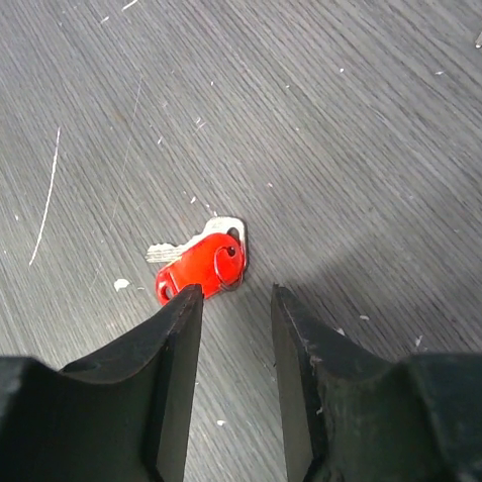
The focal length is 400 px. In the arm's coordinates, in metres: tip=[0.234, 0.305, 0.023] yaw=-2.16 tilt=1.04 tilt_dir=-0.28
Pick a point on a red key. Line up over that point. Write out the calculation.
Red key: pixel (211, 265)
Going straight down, the gripper lands at: (248, 293)
Error right in the image ≈ -0.011 m
Error up in the image ≈ 0.011 m
Image right, in the arm's axes = (cos(yaw), sin(yaw)) = (cos(-2.16), sin(-2.16)) = (-0.556, -0.831)
Image up, in the arm's axes = (-sin(yaw), cos(yaw)) = (0.831, -0.556)
Move = error right × image right + error up × image up = -0.011 × (-0.556, -0.831) + 0.011 × (0.831, -0.556) = (0.015, 0.003) m
Target = tip + move = (0.234, 0.305) + (0.015, 0.003) = (0.249, 0.308) m
Length of the move = √(0.015² + 0.003²) = 0.015 m
Lined up before the move (within 0.02 m)? 0.015 < 0.02, so yes
